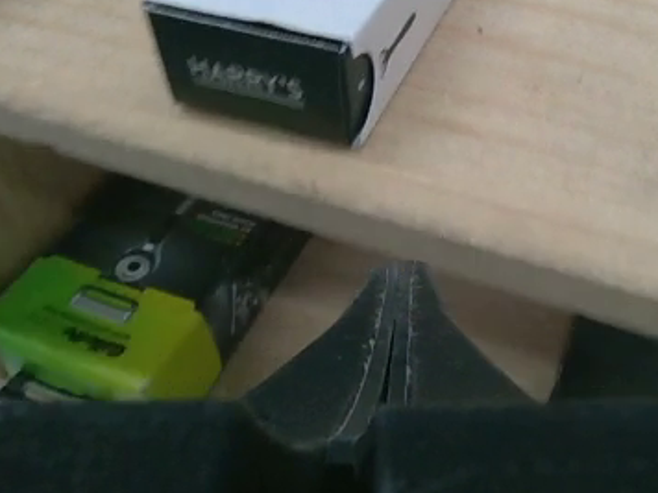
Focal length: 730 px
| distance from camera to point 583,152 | 0.181 m. |
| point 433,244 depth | 0.172 m. |
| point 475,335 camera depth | 0.401 m. |
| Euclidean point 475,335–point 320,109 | 0.251 m. |
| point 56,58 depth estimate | 0.227 m. |
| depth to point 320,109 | 0.180 m. |
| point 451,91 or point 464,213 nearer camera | Point 464,213. |
